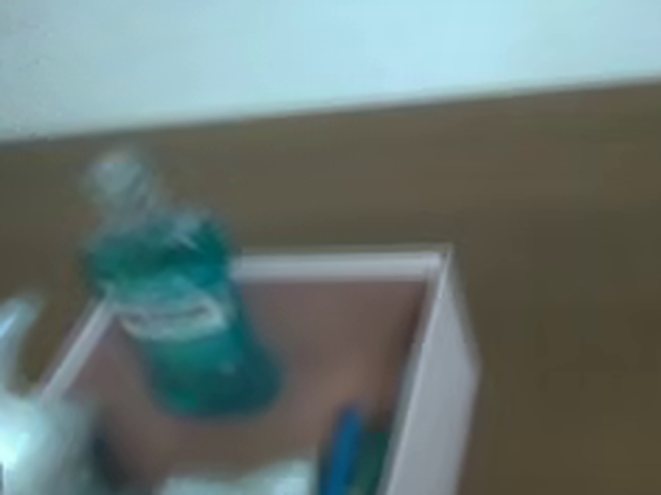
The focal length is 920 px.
[INFO] object width the teal bottle seen at (x=156, y=254): 0.068 m
